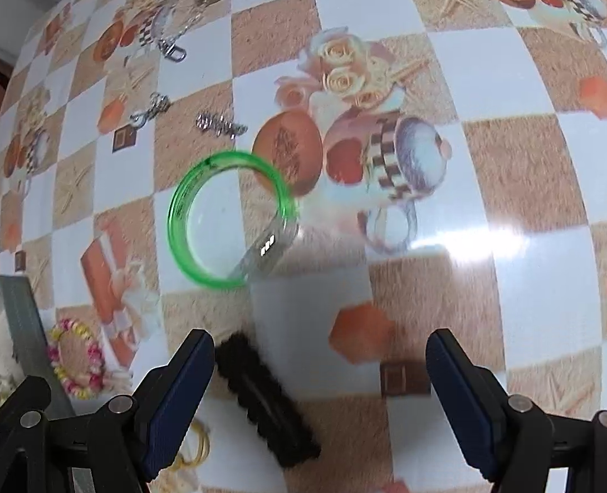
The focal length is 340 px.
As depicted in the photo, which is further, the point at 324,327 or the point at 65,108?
the point at 65,108

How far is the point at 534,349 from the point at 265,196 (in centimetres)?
16.6

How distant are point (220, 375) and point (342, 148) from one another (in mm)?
145

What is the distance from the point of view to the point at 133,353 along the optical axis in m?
0.203

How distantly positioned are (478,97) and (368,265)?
11.2 cm

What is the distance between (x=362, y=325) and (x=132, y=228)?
0.525ft

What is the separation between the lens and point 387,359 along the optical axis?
160 mm

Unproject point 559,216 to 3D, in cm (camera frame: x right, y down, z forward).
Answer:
(13.2, -1.6, 14.1)

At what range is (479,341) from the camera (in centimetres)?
14.8

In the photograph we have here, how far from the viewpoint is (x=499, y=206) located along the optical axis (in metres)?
0.151

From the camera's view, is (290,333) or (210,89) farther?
(210,89)

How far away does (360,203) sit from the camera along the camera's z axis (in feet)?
0.562

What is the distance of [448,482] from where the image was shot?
14.2 centimetres

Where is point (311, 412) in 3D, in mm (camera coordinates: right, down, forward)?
(3, 88, 167)

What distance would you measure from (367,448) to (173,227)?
16.5cm

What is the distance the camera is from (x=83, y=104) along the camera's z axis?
248 millimetres

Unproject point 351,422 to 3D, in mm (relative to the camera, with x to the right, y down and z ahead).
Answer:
(24, 92, 161)

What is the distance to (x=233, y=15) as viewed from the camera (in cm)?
21.0

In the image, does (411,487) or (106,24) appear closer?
(411,487)

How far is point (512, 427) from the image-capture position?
0.199ft

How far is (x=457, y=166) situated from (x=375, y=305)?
82 mm
